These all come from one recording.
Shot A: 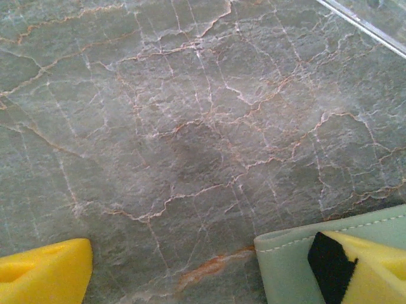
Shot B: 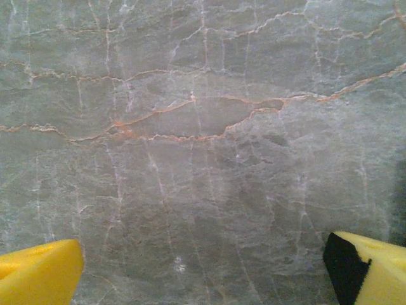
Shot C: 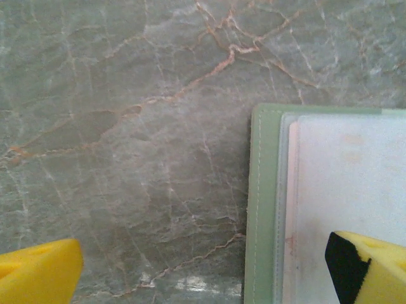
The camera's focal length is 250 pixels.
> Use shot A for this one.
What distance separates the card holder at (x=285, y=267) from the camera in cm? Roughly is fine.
9 cm from the camera.
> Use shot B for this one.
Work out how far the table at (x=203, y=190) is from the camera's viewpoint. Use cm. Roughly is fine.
The camera is 11 cm from the table at (x=203, y=190).
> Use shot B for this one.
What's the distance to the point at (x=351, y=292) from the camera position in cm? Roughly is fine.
Roughly 8 cm.
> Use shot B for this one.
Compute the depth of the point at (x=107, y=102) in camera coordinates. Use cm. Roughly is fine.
12 cm, roughly.
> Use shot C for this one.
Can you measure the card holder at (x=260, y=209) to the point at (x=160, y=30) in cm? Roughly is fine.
The distance is about 10 cm.
